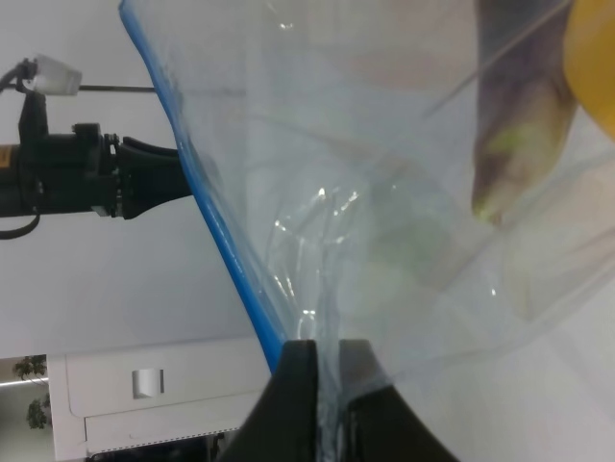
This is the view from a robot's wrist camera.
Question: how much further back is the spot at pixel (176, 411) compared to the spot at pixel (298, 353)
Use a full sentence.
Answer: Relative to the camera, the spot at pixel (176, 411) is deeper than the spot at pixel (298, 353) by 131.1 cm.

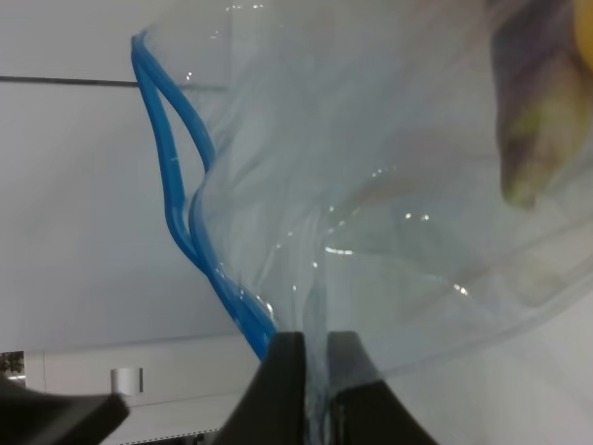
Question: how much further back is the spot at pixel (17, 128) compared to the spot at pixel (250, 420)
Use a full sentence.
Answer: Relative to the camera, the spot at pixel (17, 128) is deeper than the spot at pixel (250, 420) by 53.3 cm.

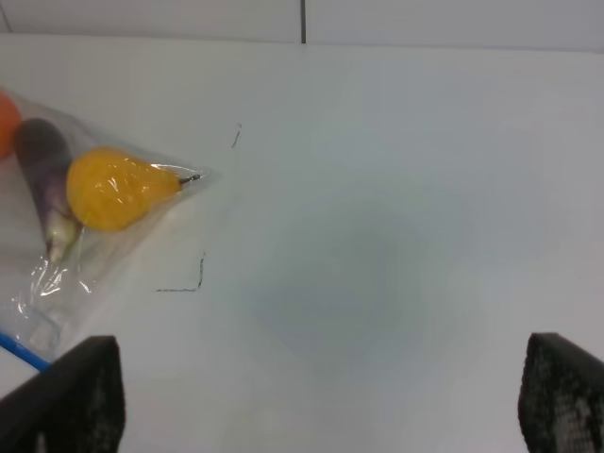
Question: how much further back is the spot at pixel (31, 100) compared to the eggplant at (46, 171)
Use a full sentence.
Answer: Relative to the camera, the spot at pixel (31, 100) is deeper than the eggplant at (46, 171) by 8.2 cm.

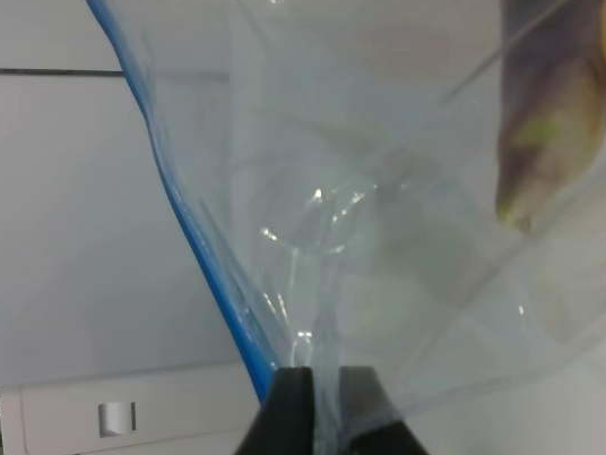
Question: how much further back is the spot at pixel (85, 78) compared to the spot at pixel (524, 329)
Use a full sentence.
Answer: Relative to the camera, the spot at pixel (85, 78) is deeper than the spot at pixel (524, 329) by 33.2 cm.

